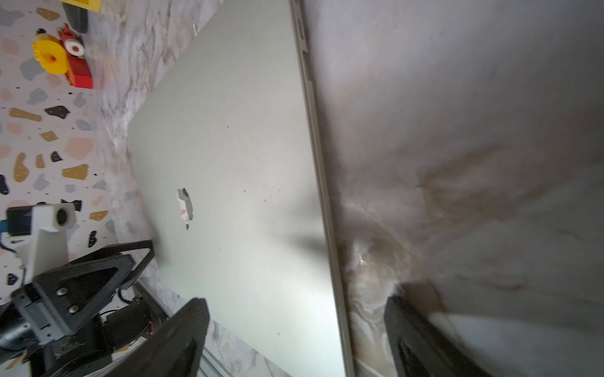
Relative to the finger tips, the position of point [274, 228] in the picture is higher.
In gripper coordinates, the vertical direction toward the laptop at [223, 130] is up.
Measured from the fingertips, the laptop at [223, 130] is 11 cm away.
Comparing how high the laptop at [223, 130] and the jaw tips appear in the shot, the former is higher.
